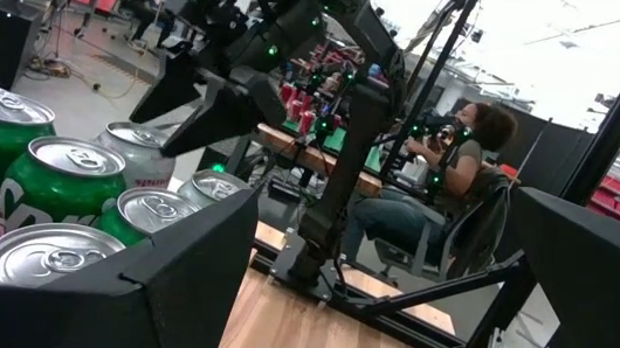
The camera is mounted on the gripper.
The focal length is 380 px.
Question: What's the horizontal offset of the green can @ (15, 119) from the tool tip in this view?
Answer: left 23.9 cm

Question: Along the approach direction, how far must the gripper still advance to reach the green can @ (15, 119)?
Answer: 14.5 cm

